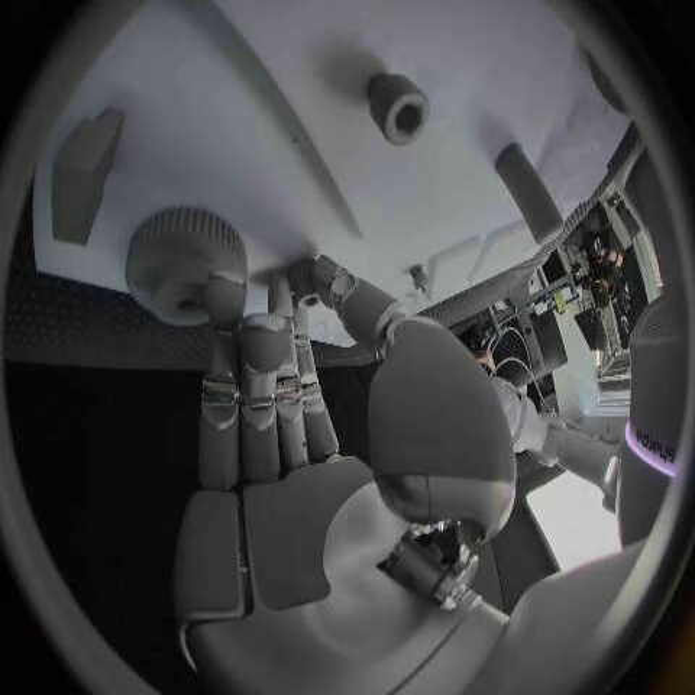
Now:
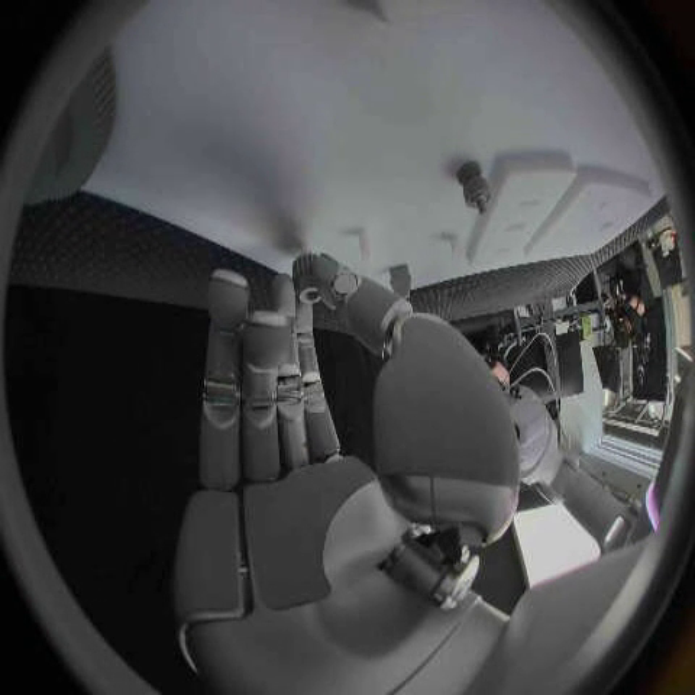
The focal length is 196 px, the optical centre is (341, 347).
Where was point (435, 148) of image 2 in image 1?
[395, 268]
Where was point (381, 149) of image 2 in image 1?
[369, 277]
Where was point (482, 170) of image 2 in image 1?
[423, 264]
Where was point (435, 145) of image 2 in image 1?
[395, 267]
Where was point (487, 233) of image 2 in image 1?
[436, 285]
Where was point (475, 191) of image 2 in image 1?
[419, 282]
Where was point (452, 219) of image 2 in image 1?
[411, 287]
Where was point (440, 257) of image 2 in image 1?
[409, 304]
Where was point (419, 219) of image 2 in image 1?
[391, 294]
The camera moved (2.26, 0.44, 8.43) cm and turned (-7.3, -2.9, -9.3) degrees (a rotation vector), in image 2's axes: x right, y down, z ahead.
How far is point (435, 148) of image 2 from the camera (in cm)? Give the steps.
Match in image 1: (395, 268)
Lens distortion: too large to triangulate
Depth ≈ 6.1 cm
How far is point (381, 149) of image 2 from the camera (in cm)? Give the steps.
Match in image 1: (369, 277)
Lens distortion: too large to triangulate
Depth ≈ 6.4 cm
